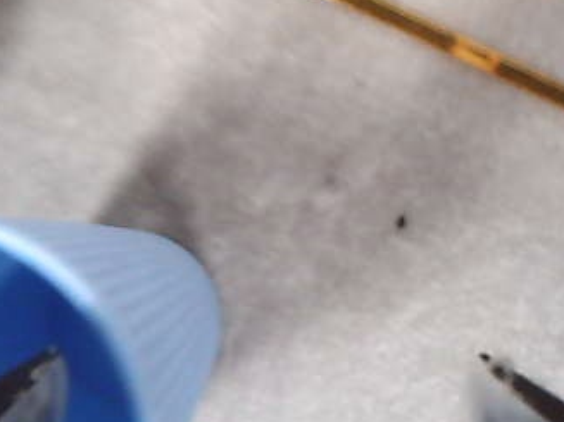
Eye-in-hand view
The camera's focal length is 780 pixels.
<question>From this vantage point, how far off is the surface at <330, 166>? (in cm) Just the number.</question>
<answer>22.8</answer>
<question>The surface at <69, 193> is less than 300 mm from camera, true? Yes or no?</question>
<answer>yes</answer>
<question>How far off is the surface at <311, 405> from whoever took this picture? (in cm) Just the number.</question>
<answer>23.3</answer>
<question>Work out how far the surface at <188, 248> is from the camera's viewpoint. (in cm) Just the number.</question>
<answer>23.6</answer>
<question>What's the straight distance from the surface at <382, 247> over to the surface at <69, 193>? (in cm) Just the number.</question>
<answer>9.7</answer>
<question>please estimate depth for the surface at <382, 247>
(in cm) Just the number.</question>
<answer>22.7</answer>
